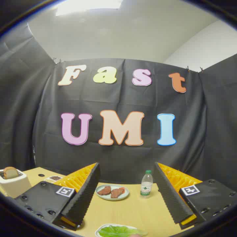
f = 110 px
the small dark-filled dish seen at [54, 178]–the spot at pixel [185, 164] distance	1048 mm
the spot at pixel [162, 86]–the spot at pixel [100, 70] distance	618 mm
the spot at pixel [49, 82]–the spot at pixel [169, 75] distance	1281 mm
